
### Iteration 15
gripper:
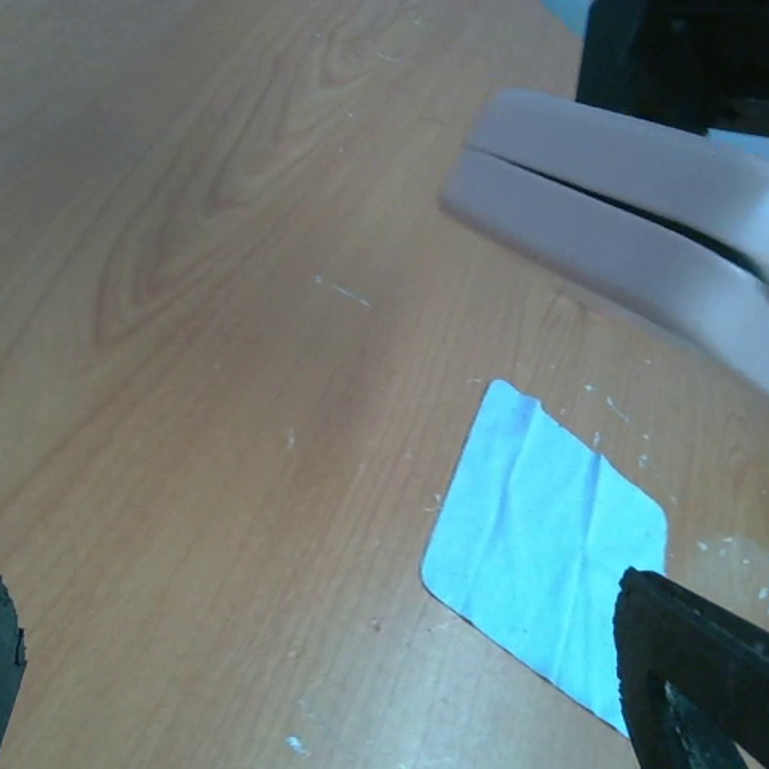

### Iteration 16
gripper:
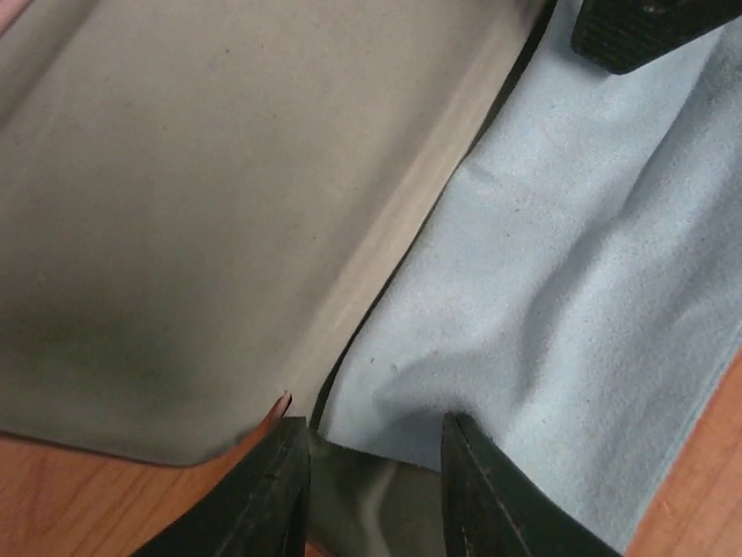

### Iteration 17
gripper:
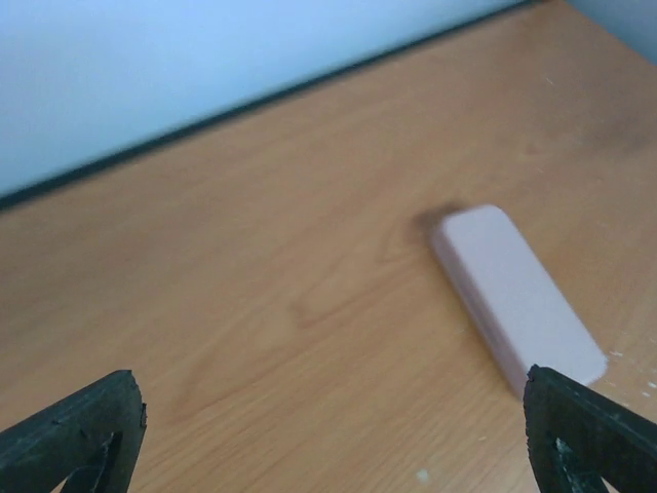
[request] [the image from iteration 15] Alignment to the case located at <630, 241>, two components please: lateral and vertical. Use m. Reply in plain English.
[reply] To face the case located at <630, 241> head-on, the hand should translate 0.056m to the right and 0.049m up.
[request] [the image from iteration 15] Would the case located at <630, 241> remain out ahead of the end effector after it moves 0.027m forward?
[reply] Yes.
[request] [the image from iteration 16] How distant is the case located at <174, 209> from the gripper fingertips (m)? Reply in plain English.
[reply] The case located at <174, 209> is located 0.091m from the end effector's fingertips.
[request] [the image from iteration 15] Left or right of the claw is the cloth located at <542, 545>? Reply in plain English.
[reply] Compared with the jaws, the cloth located at <542, 545> is off to the right.
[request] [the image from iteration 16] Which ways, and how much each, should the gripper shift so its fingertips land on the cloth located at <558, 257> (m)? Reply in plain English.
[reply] To touch the cloth located at <558, 257>, the robot must shift its gripper 0.045m to the right, 0.031m up and 0.031m forward.
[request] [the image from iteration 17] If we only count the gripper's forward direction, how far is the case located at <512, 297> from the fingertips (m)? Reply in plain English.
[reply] The case located at <512, 297> lies ahead of the gripper tips, along the gripper axis, by 0.205m.
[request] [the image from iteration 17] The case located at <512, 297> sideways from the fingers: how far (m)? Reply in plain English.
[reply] To be in line with the case located at <512, 297>, the fingertips should slide 0.147m to the right.
